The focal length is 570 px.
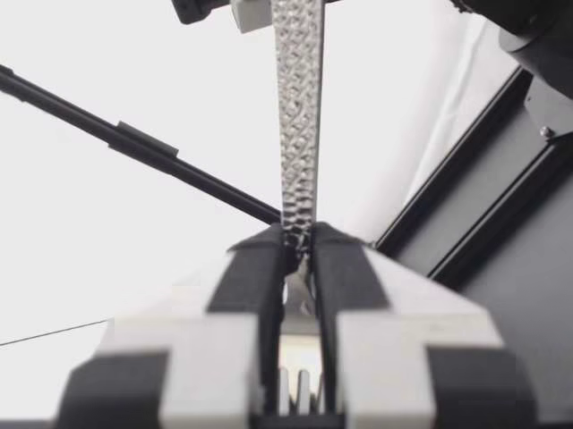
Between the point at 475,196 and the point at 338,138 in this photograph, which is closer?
the point at 475,196

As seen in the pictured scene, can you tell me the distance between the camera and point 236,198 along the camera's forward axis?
807 mm

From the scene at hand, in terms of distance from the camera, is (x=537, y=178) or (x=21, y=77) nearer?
(x=537, y=178)

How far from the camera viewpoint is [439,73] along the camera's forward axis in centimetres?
88.3

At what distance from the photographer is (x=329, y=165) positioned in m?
0.877

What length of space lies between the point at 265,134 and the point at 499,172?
1.211 ft

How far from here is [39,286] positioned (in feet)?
2.544

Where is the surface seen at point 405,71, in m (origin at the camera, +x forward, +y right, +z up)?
(0.881, 0.155, 0.218)

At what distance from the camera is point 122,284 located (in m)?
0.800

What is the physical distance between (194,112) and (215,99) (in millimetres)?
35

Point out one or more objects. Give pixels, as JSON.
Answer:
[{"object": "fork", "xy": [297, 117]}]

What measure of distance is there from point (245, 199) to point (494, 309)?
41.5cm

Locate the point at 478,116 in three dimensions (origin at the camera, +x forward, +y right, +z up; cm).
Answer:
(68.8, 21.0, 11.5)

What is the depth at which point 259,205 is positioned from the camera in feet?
2.684

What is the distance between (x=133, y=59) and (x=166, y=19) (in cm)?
7.3

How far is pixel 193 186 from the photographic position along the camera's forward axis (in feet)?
2.612

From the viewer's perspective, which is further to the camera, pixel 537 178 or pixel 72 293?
pixel 72 293

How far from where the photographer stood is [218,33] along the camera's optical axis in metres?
0.823
